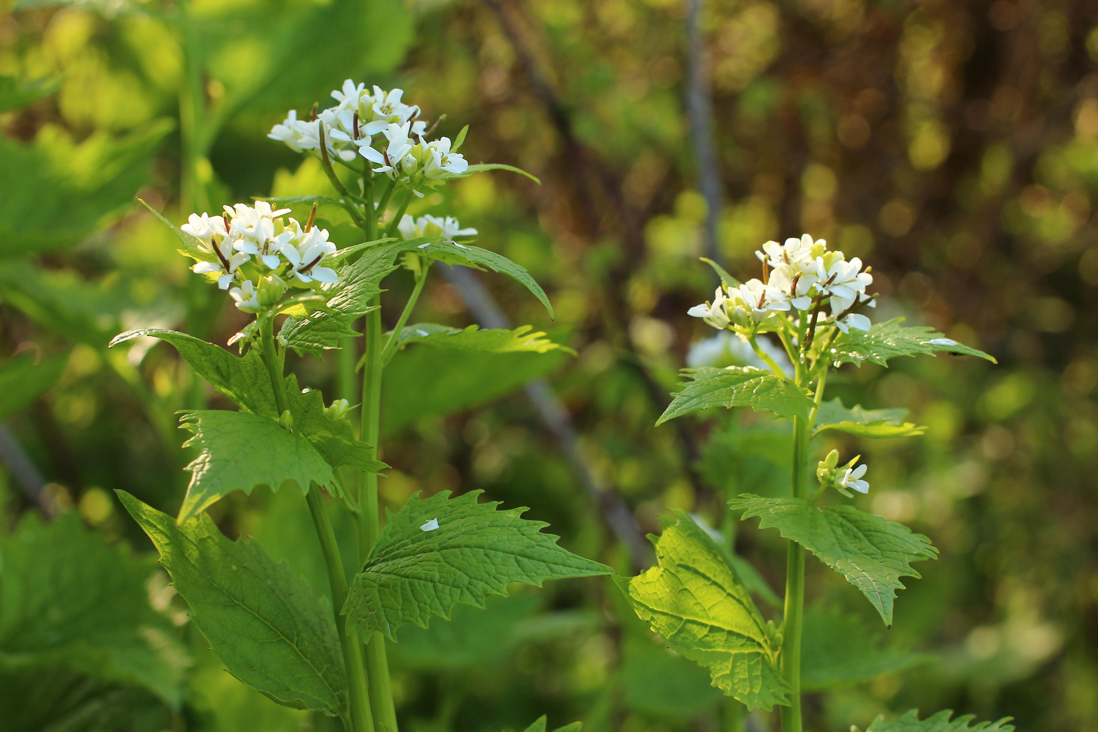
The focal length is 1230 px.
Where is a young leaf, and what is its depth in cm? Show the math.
Pixel: (453, 561)
Endpoints: (351, 587), (608, 567)
Apparent span = √((608 − 351)² + (587 − 567)²) = 258 px
Real span ≈ 5.6 cm
Distance from the camera = focal length × real span ÷ apparent span = 1230 × 5.6 ÷ 258 = 26.7 cm
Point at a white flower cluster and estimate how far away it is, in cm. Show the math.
Pixel: (372, 123)
Endpoints: (291, 112), (467, 163)
Apparent span = √((467 − 291)² + (163 − 112)²) = 183 px
Real span ≈ 4.3 cm
Distance from the camera = focal length × real span ÷ apparent span = 1230 × 4.3 ÷ 183 = 28.9 cm
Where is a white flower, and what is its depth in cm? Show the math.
Pixel: (432, 227)
Endpoints: (396, 226), (475, 230)
Apparent span = √((475 − 396)² + (230 − 226)²) = 79 px
Real span ≈ 2.0 cm
Distance from the camera = focal length × real span ÷ apparent span = 1230 × 2.0 ÷ 79 = 31.1 cm
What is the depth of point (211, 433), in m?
0.252
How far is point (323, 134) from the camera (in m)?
0.287
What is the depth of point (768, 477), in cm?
42.5
